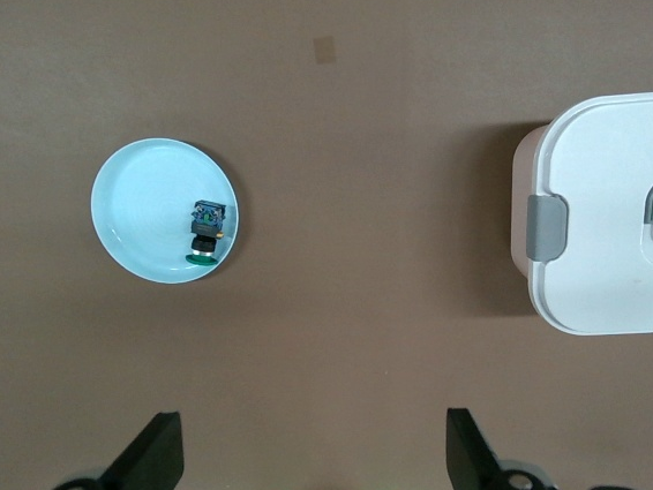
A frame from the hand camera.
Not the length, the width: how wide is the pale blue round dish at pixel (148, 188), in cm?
About 18.5 centimeters
